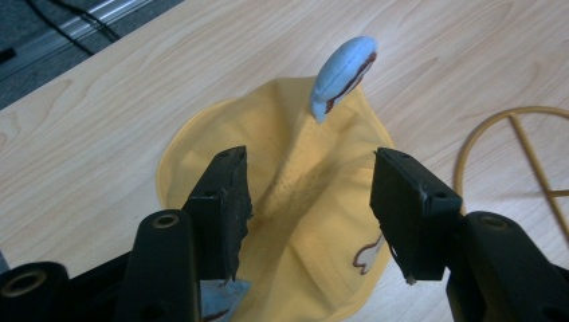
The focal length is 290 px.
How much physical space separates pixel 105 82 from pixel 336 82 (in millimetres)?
248

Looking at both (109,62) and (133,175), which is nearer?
(133,175)

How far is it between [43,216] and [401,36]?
1.188ft

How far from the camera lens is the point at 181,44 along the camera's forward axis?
0.912 ft

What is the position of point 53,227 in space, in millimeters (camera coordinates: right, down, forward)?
(-197, 56, 246)

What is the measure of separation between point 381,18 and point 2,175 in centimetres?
37.6

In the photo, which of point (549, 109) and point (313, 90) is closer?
point (313, 90)

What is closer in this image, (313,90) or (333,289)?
(313,90)

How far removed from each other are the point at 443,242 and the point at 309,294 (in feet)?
0.342

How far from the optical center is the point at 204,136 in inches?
7.17

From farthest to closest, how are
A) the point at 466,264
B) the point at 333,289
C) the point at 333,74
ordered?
the point at 333,289
the point at 333,74
the point at 466,264

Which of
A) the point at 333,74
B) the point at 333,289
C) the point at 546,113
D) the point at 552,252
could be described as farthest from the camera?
the point at 546,113

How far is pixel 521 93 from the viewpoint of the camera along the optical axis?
267 millimetres

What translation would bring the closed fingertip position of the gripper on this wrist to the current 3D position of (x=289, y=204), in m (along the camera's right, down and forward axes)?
(-0.008, 0.011, 0.012)

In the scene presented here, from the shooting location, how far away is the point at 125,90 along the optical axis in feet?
0.884

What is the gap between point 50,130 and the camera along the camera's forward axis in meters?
0.262

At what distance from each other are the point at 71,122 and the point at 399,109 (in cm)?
29.9

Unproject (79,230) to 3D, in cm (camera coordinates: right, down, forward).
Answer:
(-17.4, 5.8, 24.6)

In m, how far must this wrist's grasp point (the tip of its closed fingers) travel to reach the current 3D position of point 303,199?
0.017

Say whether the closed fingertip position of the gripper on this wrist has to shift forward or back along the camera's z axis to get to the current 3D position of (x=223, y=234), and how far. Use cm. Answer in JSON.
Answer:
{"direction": "back", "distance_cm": 3.8}

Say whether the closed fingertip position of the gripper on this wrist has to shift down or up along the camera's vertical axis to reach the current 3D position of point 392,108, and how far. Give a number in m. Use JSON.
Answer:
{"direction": "up", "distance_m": 0.056}

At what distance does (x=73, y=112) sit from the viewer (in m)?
0.266

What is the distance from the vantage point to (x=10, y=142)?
260mm

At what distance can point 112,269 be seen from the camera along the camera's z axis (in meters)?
0.066

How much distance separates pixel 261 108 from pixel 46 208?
217 millimetres

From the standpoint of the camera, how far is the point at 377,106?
26.5 cm

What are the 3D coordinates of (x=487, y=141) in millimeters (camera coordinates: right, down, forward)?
(182, -18, 259)
